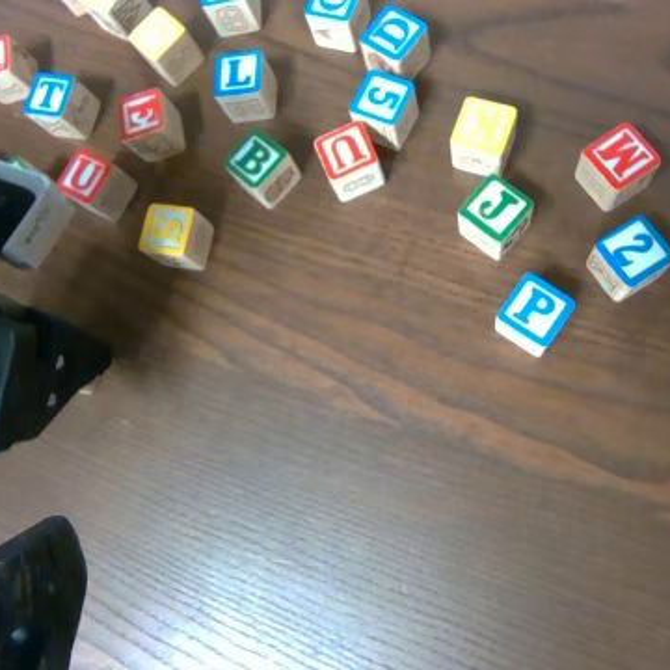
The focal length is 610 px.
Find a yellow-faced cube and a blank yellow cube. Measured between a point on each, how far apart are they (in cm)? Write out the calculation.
Yellow-faced cube: pixel (482, 136), depth: about 33.3 cm
Blank yellow cube: pixel (160, 38), depth: about 38.4 cm
Offset in the image plane: about 21.2 cm
Depth offset = 38.4 - 33.3 = 5.1 cm
Distance = sqrt(offset in the image plane^2 + depth offset^2) = sqrt(21.2^2 + 5.1^2) = 21.8 cm
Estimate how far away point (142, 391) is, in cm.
37.0
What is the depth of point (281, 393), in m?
0.354
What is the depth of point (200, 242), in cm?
36.6
